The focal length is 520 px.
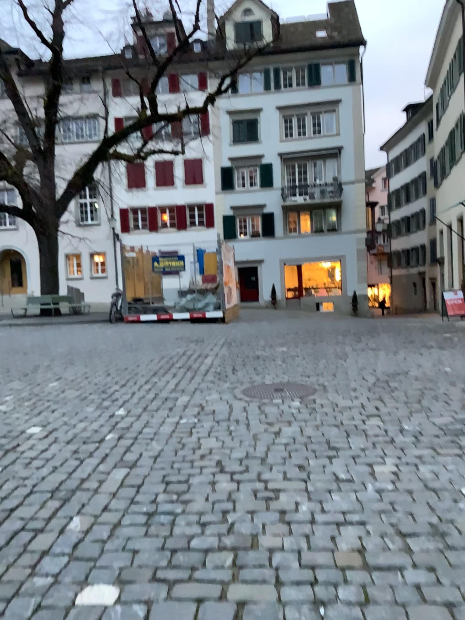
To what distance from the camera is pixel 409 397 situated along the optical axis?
193 inches

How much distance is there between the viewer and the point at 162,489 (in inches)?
123

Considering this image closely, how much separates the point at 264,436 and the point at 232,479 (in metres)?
0.85

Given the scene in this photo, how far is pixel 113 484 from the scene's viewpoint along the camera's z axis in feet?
10.5

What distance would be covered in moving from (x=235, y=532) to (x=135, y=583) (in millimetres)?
592

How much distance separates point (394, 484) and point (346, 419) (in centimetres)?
130

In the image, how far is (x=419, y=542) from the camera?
2.44 metres

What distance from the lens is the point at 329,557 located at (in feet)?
7.65

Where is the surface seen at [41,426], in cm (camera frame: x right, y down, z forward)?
(-163, 105, 443)

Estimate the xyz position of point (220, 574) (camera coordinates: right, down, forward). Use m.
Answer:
(-0.05, 1.15, 2.21)

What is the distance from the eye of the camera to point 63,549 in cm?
248

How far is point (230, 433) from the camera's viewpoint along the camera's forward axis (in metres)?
4.14

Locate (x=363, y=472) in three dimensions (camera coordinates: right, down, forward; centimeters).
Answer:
(83, 106, 326)

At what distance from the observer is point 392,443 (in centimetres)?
374

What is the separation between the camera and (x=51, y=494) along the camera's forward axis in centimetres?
310
